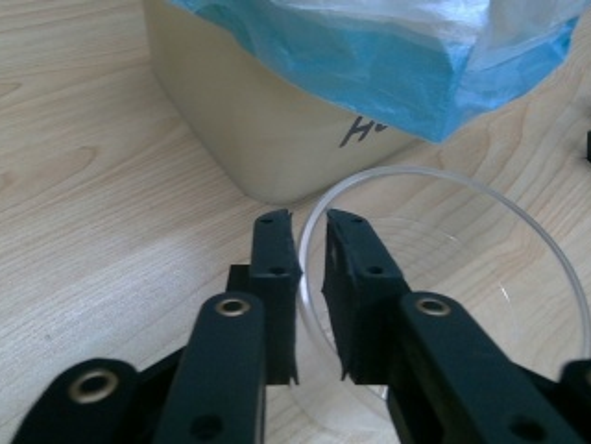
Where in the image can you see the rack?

not in frame

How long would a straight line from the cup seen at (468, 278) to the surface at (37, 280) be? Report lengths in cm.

20.9 cm

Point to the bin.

(265, 139)

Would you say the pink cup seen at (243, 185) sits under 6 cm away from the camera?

not in this picture

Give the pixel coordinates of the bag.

(392, 63)

